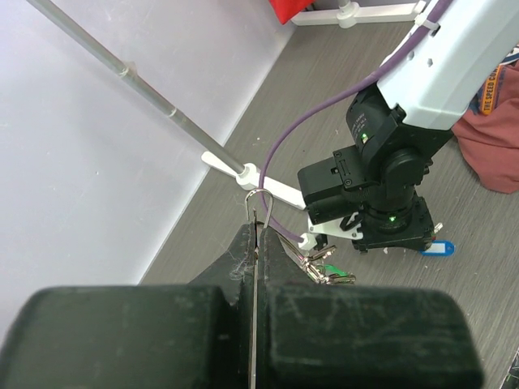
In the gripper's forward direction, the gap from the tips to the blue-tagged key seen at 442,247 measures 15.2 centimeters.
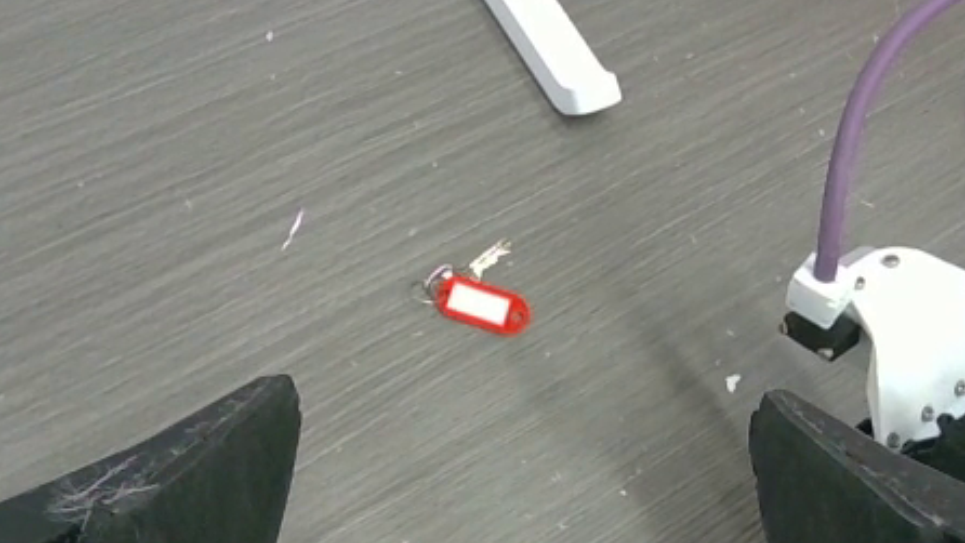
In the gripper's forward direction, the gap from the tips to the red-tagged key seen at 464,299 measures 19.5 centimeters.
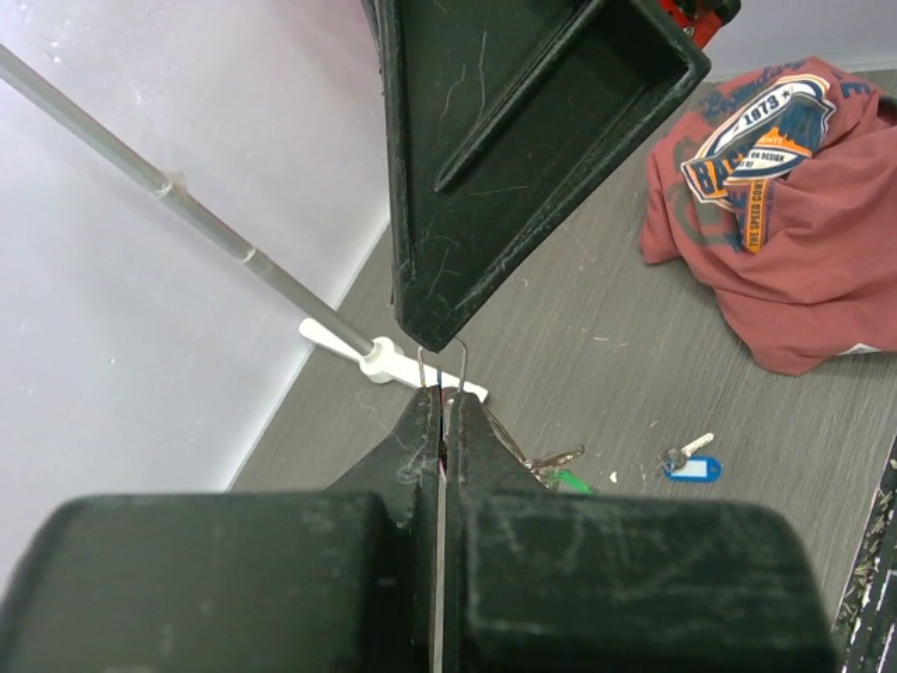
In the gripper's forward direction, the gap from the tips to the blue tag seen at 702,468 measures 13.8 centimeters.
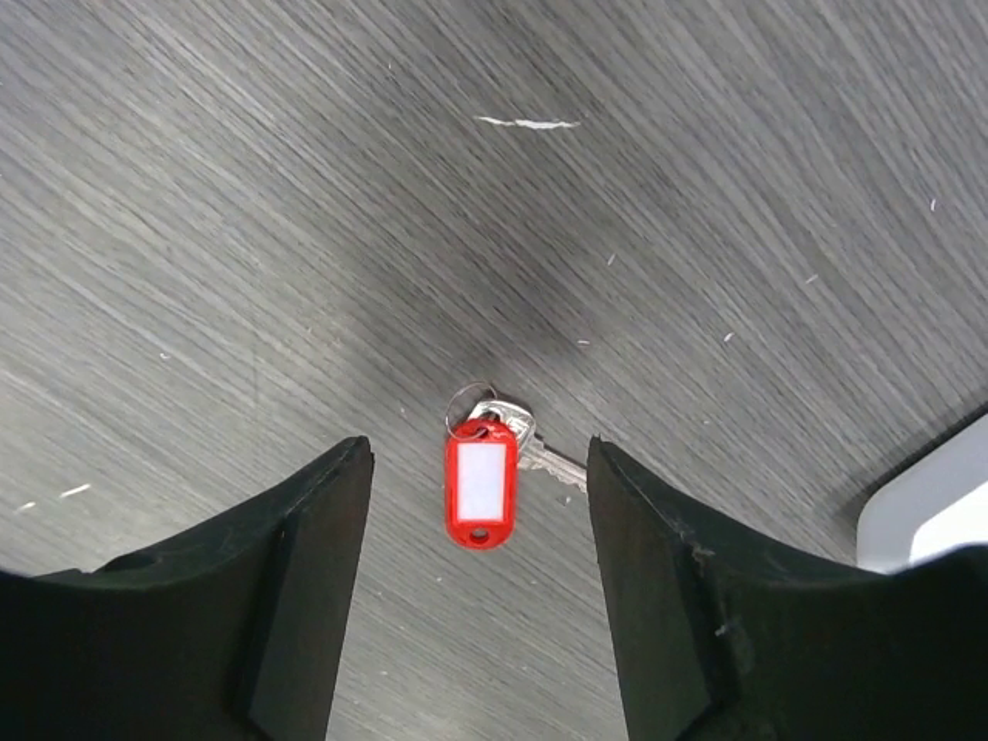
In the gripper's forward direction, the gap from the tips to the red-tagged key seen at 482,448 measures 1.9 centimeters.
